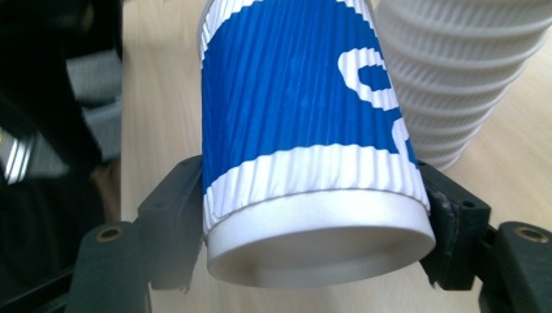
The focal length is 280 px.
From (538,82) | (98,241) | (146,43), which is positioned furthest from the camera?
(146,43)

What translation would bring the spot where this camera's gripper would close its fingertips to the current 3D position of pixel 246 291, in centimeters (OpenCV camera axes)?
(-2.5, 7.0, 5.2)

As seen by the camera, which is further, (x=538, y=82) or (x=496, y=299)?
(x=538, y=82)

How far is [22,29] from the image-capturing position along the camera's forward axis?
1.018ft

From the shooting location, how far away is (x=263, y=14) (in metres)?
0.069

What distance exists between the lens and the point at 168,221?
0.205ft

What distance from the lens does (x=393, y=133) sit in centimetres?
6.5

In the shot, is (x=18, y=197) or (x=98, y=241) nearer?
(x=98, y=241)

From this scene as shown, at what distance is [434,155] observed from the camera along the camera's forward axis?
178 mm

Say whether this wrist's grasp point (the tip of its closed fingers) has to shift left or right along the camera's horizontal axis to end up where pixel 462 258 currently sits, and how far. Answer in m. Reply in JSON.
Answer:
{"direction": "right", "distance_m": 0.037}

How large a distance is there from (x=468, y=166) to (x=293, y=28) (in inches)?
7.43

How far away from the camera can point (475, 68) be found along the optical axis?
0.418 feet

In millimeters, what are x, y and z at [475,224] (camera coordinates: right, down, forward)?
(49, 16, 68)

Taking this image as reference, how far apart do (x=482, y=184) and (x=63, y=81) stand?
0.461 m

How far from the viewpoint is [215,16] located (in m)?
0.084

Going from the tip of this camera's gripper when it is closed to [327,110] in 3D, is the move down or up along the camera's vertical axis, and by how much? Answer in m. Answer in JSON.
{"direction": "up", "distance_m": 0.018}

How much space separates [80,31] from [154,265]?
38.5 centimetres

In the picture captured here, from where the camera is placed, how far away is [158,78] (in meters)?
0.293

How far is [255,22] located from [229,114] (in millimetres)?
24

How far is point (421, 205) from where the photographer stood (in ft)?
0.208

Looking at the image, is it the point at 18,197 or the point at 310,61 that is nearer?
the point at 310,61

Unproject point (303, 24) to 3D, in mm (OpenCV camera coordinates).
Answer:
(7, -31, 67)

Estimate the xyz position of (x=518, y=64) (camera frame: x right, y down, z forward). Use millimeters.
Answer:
(115, -44, 132)

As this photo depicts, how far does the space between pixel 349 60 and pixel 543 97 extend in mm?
256

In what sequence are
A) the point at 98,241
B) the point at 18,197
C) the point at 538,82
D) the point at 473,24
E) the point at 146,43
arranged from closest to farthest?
the point at 98,241, the point at 473,24, the point at 538,82, the point at 18,197, the point at 146,43

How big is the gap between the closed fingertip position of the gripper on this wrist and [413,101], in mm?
83

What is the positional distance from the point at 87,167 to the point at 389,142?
1.239 feet
